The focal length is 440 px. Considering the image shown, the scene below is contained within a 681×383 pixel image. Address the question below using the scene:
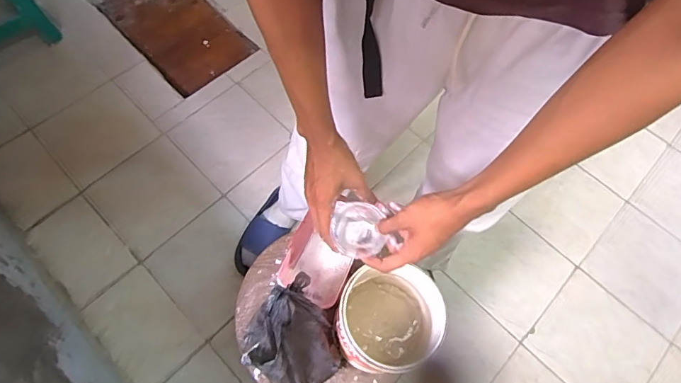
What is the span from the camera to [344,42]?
0.58 metres

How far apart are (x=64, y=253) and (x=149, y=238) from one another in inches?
9.13

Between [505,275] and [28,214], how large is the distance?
1.45m

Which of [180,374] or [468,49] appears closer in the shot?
[468,49]

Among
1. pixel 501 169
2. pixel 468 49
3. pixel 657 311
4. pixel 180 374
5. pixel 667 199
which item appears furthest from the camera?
pixel 667 199

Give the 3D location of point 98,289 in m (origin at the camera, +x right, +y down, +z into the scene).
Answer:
(-0.679, 0.273, 1.239)

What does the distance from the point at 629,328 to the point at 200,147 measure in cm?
139.0

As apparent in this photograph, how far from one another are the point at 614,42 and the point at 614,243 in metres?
1.28

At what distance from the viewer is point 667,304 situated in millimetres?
1332

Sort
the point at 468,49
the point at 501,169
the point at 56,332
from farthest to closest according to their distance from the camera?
the point at 56,332 > the point at 468,49 > the point at 501,169

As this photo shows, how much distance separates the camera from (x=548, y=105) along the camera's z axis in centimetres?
40.2

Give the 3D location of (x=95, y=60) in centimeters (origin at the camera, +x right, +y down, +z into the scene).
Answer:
(-86.7, -46.4, 154.2)

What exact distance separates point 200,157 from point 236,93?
0.26 m

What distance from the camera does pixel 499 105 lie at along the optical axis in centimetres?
56.4

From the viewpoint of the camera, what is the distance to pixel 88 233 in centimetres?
131.0

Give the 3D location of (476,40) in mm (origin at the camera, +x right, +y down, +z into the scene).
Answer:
(149, -165, 483)

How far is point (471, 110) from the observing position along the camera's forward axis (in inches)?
24.05

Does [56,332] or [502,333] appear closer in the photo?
[56,332]

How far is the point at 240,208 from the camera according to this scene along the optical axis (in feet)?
4.44

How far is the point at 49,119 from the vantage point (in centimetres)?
145.0

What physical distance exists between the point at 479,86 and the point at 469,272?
912 millimetres

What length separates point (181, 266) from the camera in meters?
1.28

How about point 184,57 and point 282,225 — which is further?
point 184,57
